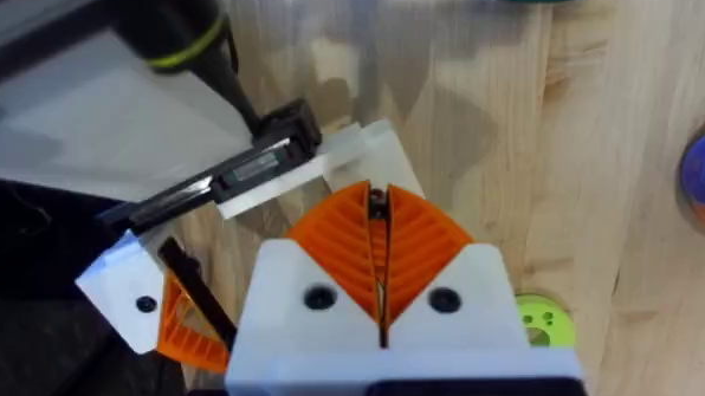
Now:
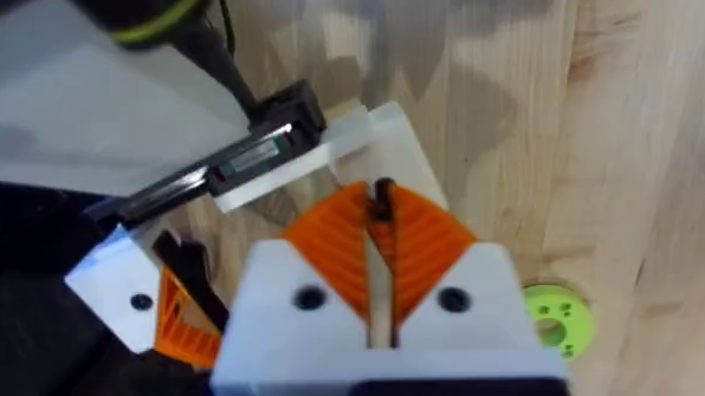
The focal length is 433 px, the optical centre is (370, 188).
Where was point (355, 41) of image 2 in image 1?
[345, 65]
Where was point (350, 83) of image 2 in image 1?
[341, 103]
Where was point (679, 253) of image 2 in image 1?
[652, 263]
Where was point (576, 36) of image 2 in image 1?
[549, 60]
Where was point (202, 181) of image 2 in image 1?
[208, 189]
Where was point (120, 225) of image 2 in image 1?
[129, 230]
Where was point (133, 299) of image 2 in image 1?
[138, 301]
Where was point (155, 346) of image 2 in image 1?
[158, 348]
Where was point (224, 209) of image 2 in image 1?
[226, 215]
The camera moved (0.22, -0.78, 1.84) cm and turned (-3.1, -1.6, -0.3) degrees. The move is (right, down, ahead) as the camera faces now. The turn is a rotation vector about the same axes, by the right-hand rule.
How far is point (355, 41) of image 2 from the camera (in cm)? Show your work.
Same point in image 1: (345, 65)
Lens distortion: small
Without the rotation = (345, 65) rotated by (3.1, 1.6, 0.3) degrees = (358, 39)
Parallax in x = 358 − 355 = 3 px, too small to triangulate
Depth by eye ≈ 33.4 cm
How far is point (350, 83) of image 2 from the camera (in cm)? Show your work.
Same point in image 1: (341, 103)
Lens distortion: small
Without the rotation = (341, 103) rotated by (3.1, 1.6, 0.3) degrees = (353, 78)
Parallax in y = 78 − 83 = -5 px, too small to triangulate
Depth by eye ≈ 34.6 cm
